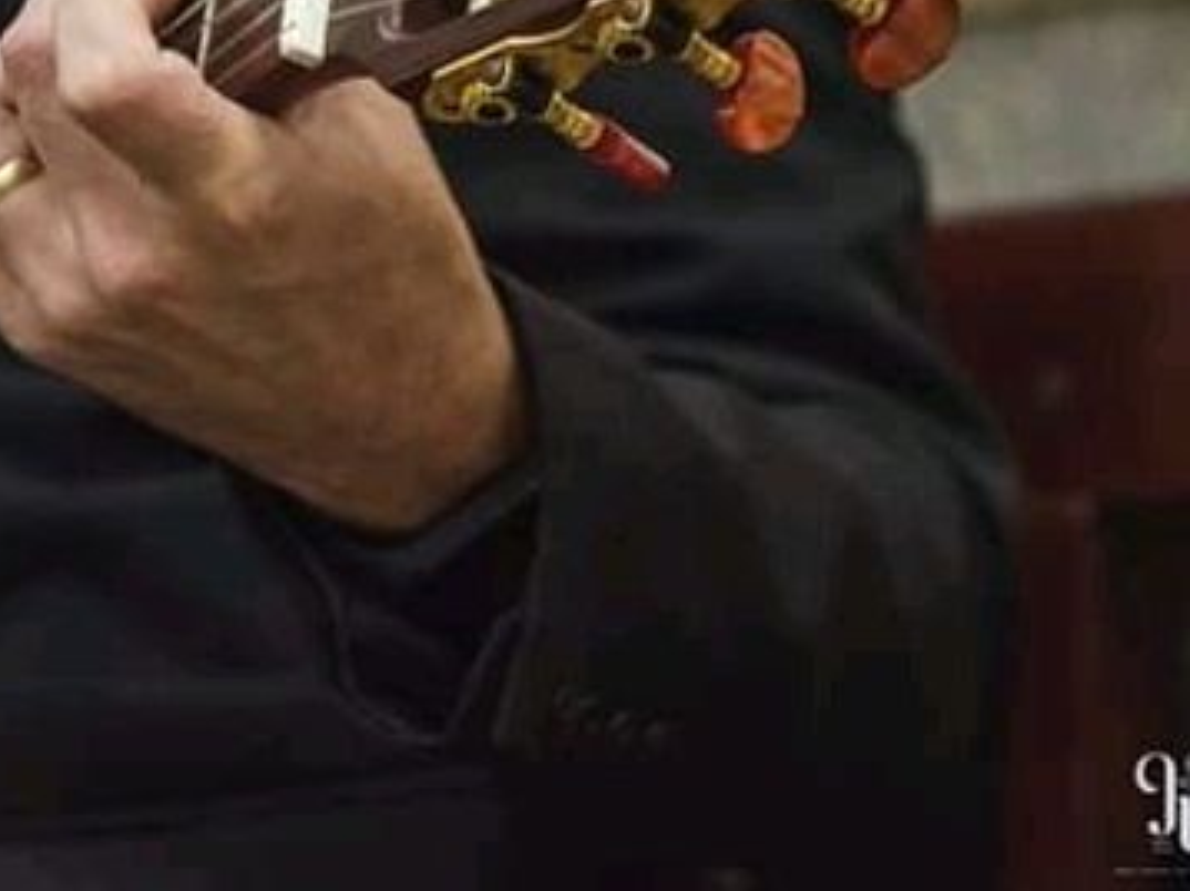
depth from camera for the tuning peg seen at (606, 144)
About 5.0 ft.
